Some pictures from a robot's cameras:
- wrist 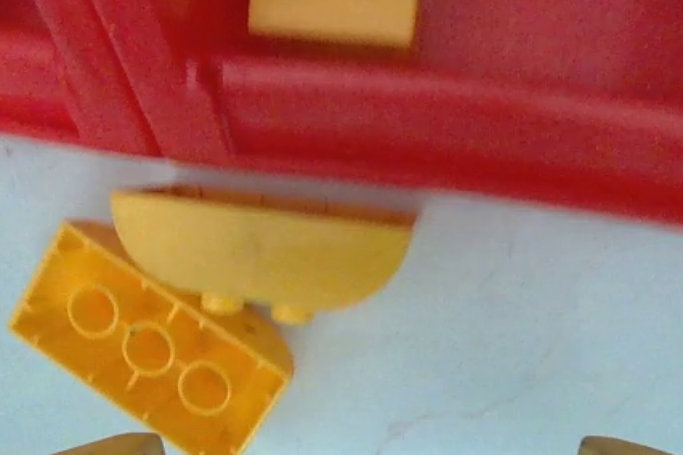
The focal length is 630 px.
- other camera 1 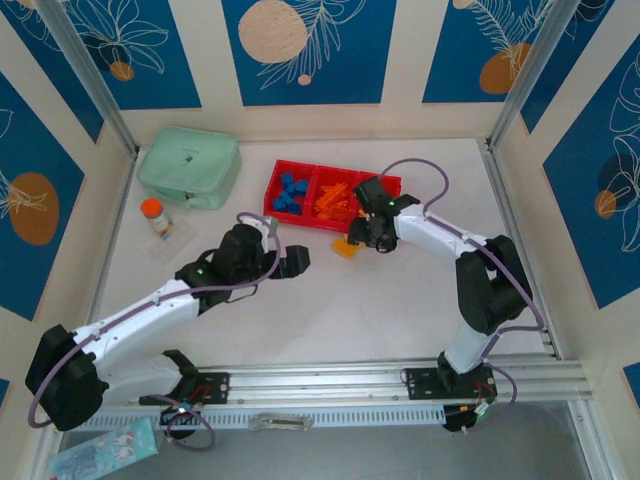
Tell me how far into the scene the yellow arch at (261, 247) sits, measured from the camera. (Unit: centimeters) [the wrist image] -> 12.8 cm
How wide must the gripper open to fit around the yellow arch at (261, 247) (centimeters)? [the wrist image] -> 2.3 cm
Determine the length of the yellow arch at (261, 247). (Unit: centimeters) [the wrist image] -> 5.8 cm
